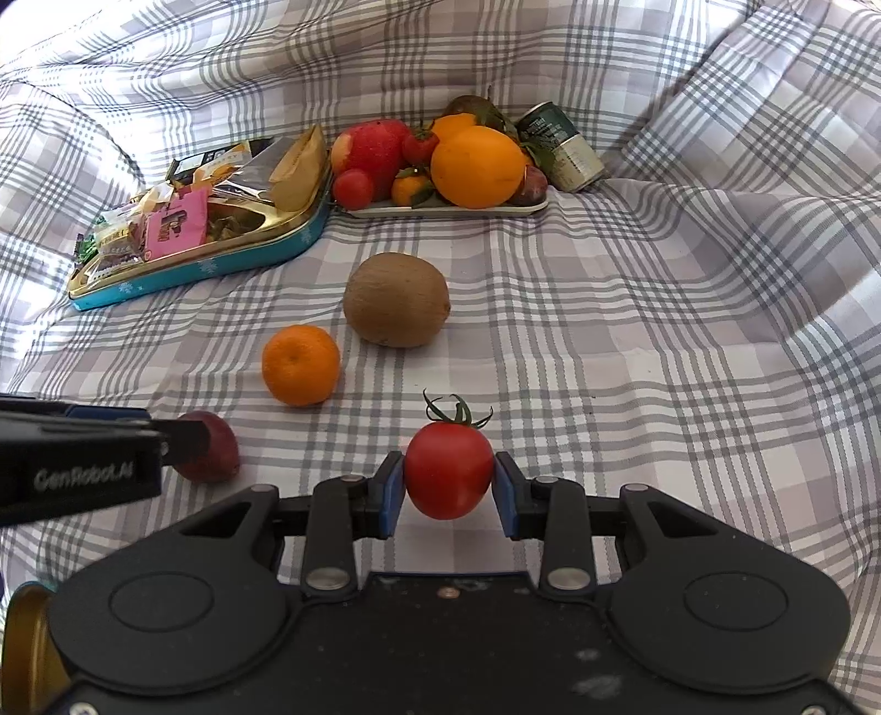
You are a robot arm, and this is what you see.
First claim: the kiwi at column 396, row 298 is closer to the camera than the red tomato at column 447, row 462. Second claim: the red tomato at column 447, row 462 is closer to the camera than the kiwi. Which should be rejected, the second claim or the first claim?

The first claim

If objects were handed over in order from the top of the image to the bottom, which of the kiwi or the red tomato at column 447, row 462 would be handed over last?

The red tomato

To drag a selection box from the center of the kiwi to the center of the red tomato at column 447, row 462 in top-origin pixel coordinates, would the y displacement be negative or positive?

Positive

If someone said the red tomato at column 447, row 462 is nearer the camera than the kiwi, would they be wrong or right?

Right

